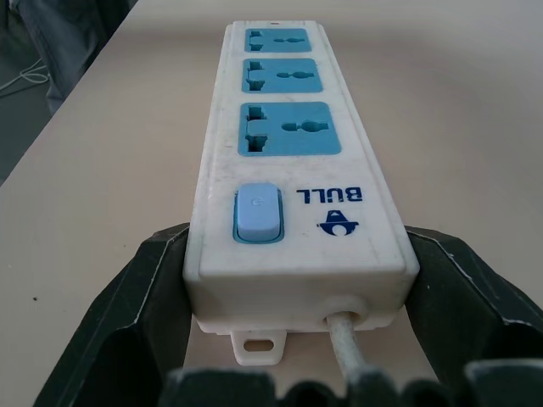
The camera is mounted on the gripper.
grip width for the blue switch	1 cm
